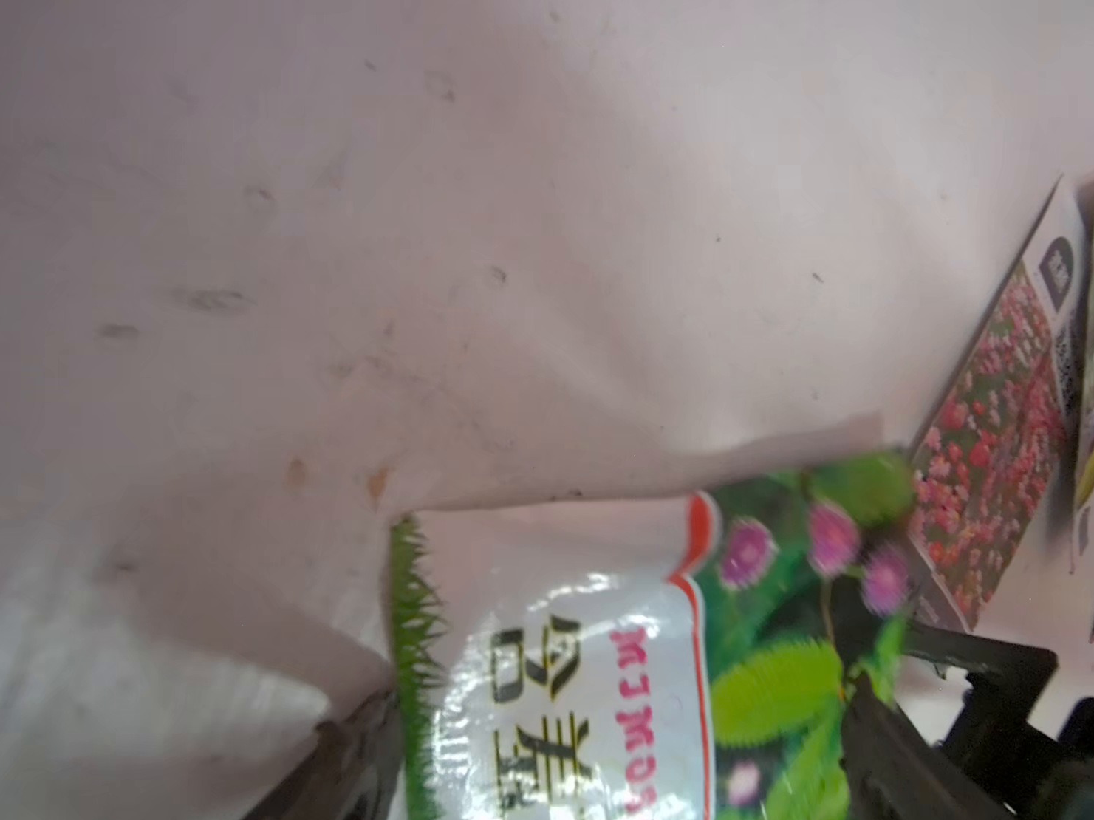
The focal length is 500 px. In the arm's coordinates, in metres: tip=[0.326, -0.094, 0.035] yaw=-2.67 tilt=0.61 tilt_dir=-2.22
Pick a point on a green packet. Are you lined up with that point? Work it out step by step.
Green packet: at (624, 675)
Where the gripper would land, going straight down: (588, 683)
Error right in the picture ~ 0.008 m
Error up in the picture ~ -0.001 m
Picture right, in the arm's axes = (cos(yaw), sin(yaw)) = (cos(-2.67), sin(-2.67)) = (-0.891, -0.454)
Picture up, in the arm's axes = (-sin(yaw), cos(yaw)) = (0.454, -0.891)
Move = error right * picture right + error up * picture up = 0.008 * (-0.891, -0.454) + (-0.001) * (0.454, -0.891) = (-0.008, -0.003) m
Goal = tip + move = (0.326, -0.094) + (-0.008, -0.003) = (0.318, -0.097) m
Length of the move = sqrt((-0.008)**2 + (-0.003)**2) = 0.009 m
Lined up (within 0.02 m)? 0.009 < 0.02, so yes
